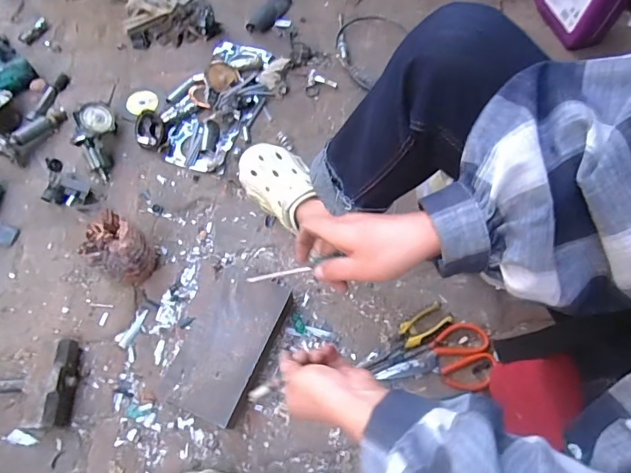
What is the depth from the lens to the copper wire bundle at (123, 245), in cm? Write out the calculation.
Edge pixels: (87, 226), (153, 273)
Actual size across the line of sight ≈ 13.5 cm
Size in the image = √((153 − 87)² + (273 − 226)²) = 81 px
Focal length ≈ 440 px
Distance from the camera = focal length × actual size / size in the image = 440 × 13.5 / 81 = 73.3 cm
